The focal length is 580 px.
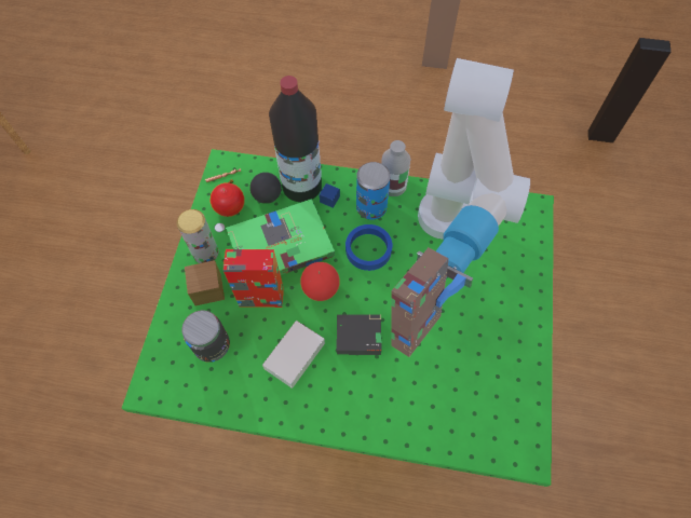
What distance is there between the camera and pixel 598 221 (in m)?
2.080

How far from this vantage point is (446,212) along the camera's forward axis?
1150 millimetres

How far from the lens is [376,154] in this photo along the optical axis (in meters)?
2.224

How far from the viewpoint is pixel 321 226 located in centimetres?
119.6

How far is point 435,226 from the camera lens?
1.180 metres

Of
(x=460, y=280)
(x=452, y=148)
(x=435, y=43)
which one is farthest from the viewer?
(x=435, y=43)

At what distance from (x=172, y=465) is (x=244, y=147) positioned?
1.183 meters

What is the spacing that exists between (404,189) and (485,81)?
40.3 centimetres

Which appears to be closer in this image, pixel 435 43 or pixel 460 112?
pixel 460 112

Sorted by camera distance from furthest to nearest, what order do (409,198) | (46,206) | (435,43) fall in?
(435,43), (46,206), (409,198)

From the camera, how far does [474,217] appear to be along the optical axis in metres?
0.953

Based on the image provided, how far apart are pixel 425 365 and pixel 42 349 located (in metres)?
1.386

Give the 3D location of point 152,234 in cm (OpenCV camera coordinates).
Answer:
(-69.1, -8.7, 206.8)

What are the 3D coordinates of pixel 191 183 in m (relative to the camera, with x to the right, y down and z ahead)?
(-0.578, -0.282, 2.168)

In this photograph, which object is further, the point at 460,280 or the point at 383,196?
the point at 383,196

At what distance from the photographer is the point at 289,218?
47.43 inches

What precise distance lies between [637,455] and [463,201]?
44.50 inches

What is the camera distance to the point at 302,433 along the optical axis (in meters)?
1.026

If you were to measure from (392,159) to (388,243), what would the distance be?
0.170 m

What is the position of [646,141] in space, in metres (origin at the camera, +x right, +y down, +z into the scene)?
(1.170, -0.456, 2.244)

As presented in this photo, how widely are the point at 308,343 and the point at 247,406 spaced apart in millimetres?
156

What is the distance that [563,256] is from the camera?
79.39 inches
